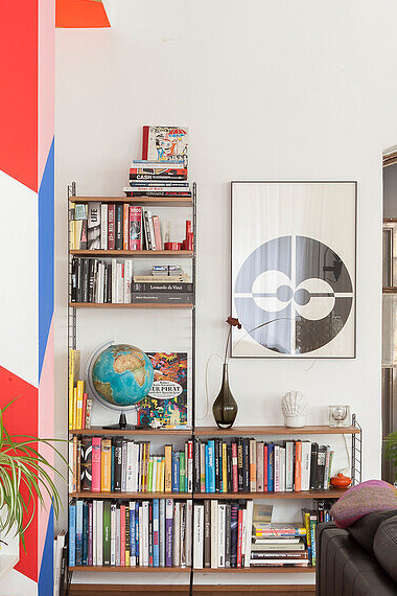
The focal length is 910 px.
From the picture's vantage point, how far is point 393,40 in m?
5.33

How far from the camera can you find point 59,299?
490cm

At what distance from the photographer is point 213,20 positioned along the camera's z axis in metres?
5.28

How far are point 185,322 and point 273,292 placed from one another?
0.52 meters

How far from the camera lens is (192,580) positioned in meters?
4.86

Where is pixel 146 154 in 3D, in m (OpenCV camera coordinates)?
(-0.29, -0.79, 5.07)

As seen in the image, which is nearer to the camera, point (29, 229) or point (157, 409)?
point (29, 229)

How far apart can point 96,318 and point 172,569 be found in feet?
4.76

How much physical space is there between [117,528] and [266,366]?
1235mm

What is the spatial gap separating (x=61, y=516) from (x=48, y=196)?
2.24 metres

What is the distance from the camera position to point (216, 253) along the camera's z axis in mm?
5202

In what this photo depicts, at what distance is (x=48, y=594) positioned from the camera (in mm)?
3319

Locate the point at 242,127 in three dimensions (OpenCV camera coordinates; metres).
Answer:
(0.25, -0.96, 5.25)

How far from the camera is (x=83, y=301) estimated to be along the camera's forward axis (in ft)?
16.2

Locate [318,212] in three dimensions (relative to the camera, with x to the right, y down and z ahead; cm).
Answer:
(67, -48, 522)

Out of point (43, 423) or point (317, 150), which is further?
point (317, 150)

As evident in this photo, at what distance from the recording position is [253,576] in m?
5.01

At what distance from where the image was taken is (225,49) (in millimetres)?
5270

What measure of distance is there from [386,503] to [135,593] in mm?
2397

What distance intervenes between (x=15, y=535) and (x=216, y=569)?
195cm

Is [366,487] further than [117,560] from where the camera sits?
No
